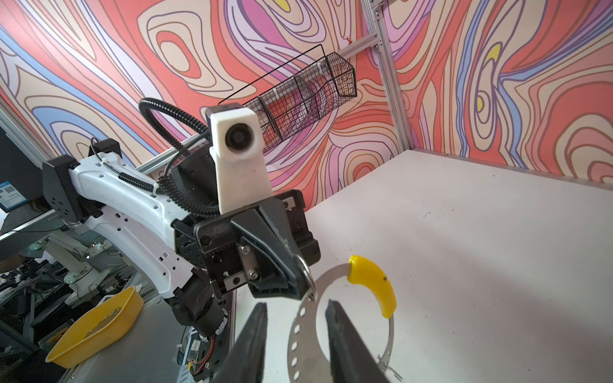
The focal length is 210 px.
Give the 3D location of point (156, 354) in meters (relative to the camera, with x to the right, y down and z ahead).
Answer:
(-0.337, 0.377, 0.525)

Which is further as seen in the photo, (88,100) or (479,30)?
(88,100)

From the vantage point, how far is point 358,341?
0.069m

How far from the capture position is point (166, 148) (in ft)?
2.157

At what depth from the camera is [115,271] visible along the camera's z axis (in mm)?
1103

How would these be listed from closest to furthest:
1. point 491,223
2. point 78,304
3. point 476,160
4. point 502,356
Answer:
point 502,356 < point 491,223 < point 476,160 < point 78,304

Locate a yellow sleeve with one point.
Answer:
(374,285)

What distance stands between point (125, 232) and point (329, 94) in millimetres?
624

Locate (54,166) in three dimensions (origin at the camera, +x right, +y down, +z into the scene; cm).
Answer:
(-32.1, -3.1, 28.7)

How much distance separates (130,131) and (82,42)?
21.8cm

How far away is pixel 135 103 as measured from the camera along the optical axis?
611 mm

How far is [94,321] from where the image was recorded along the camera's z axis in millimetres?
728

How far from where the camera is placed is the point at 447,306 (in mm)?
322

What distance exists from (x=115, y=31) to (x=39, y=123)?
0.312m

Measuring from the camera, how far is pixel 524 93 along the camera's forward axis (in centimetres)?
43.3

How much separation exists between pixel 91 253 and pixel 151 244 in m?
1.007

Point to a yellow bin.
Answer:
[96, 328]

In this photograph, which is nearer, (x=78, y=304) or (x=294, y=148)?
(x=294, y=148)

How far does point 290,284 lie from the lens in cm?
12.4
